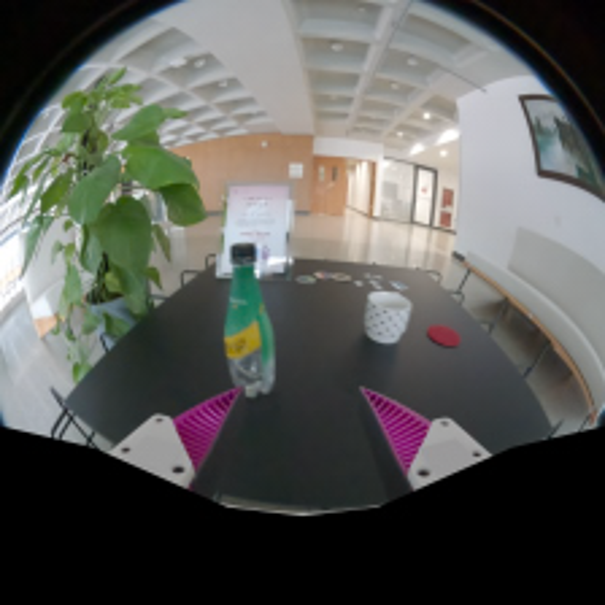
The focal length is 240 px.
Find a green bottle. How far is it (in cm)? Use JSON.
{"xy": [249, 330], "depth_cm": 26.4}
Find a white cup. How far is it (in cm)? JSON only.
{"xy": [387, 314], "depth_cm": 42.0}
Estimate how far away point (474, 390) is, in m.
0.313
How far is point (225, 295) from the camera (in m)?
0.622
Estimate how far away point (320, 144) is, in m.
6.414
